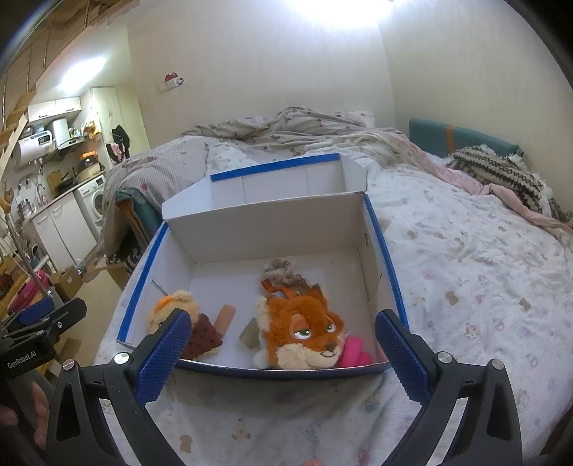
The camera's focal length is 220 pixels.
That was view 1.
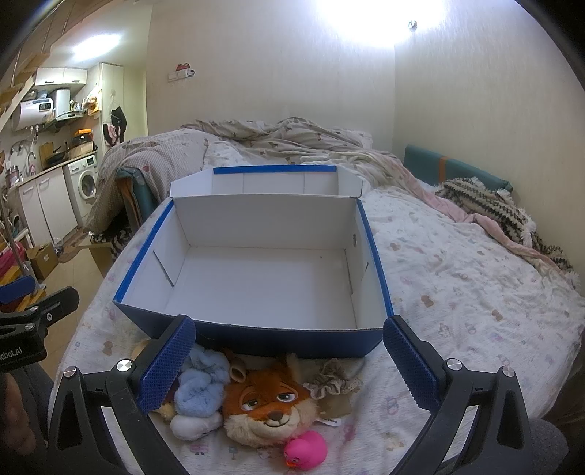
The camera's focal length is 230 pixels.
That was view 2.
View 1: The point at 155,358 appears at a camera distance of 7 centimeters.
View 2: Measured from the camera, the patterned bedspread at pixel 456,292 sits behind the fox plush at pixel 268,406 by 19 centimeters.
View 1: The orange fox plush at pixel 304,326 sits 25 centimeters from the camera.
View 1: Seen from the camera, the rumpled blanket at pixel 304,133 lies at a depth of 133 centimeters.
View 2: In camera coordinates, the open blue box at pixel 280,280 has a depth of 40 centimeters.
